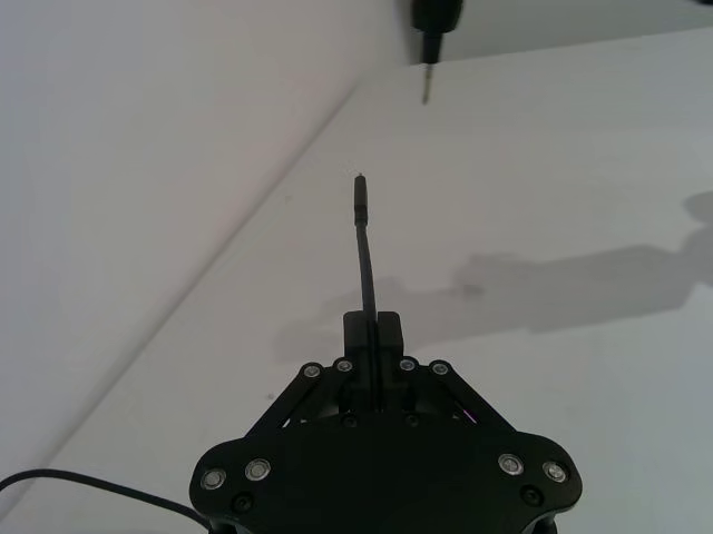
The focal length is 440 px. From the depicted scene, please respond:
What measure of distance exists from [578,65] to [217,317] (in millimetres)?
656

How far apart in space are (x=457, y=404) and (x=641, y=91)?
2.012 feet

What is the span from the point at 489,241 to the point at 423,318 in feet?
0.352

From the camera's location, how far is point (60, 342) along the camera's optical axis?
384 mm

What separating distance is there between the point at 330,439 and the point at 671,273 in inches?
13.28

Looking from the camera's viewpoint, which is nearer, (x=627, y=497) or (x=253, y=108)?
(x=627, y=497)

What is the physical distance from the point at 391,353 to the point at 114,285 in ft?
1.202

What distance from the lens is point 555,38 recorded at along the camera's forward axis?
0.780m

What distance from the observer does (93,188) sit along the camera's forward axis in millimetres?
391

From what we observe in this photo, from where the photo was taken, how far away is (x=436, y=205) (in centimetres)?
46.0

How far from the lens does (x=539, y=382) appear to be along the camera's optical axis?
0.286m

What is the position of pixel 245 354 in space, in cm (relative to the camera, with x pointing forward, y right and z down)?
(38.7, -9.7, 7.6)

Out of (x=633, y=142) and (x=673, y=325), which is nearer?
(x=673, y=325)

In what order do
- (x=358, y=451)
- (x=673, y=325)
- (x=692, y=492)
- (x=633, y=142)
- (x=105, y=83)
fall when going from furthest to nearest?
(x=633, y=142)
(x=105, y=83)
(x=673, y=325)
(x=692, y=492)
(x=358, y=451)

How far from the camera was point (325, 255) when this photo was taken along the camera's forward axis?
45.4 cm

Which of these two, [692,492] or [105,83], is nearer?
[692,492]

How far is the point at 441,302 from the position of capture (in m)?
0.356

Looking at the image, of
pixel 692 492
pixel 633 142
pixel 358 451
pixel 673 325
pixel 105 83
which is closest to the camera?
pixel 358 451

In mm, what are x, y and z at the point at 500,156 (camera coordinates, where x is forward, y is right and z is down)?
(510, 170, -132)

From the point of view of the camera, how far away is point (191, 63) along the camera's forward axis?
1.519 feet

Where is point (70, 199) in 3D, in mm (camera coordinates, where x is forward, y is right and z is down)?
(375, -246, -60)

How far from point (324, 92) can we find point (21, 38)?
43.1 centimetres

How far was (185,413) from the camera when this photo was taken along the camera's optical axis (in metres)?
0.359
